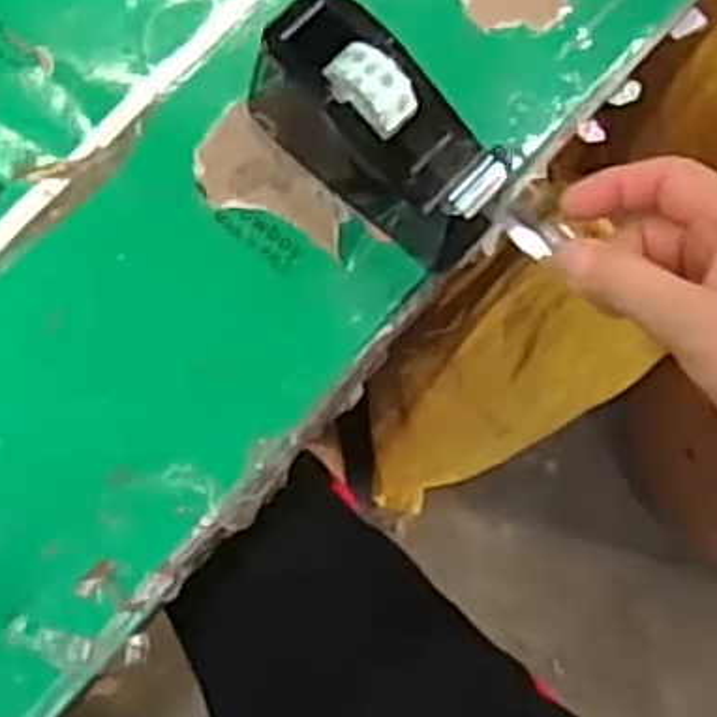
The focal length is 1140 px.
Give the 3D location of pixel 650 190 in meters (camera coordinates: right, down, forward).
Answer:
(0.112, -0.064, 0.433)

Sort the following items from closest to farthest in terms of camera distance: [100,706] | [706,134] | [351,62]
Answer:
1. [351,62]
2. [706,134]
3. [100,706]

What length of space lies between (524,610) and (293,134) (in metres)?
0.661

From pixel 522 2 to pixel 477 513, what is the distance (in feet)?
2.054

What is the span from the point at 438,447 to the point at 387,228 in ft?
1.690

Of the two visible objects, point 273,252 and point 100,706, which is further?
point 100,706

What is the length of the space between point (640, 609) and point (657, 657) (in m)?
0.045

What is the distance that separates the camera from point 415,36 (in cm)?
51.8

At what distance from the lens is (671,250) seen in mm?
434

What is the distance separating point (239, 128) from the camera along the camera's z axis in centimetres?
49.6

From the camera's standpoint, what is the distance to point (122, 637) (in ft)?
1.446

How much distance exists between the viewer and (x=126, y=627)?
442 mm

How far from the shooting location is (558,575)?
1.033 m

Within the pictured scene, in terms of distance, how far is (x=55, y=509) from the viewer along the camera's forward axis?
17.95 inches

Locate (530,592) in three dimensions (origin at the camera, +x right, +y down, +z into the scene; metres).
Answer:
(0.156, 0.211, 1.039)

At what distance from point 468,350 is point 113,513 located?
1.410 ft

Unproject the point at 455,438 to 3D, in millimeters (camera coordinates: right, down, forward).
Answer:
(81, 66, 954)

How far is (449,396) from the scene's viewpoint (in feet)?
2.974

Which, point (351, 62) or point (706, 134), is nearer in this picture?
point (351, 62)

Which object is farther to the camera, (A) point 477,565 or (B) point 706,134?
(A) point 477,565

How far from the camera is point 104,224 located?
48.8 centimetres

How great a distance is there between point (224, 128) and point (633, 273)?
19.5 centimetres

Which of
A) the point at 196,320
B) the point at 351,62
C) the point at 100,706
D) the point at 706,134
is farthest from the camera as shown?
the point at 100,706
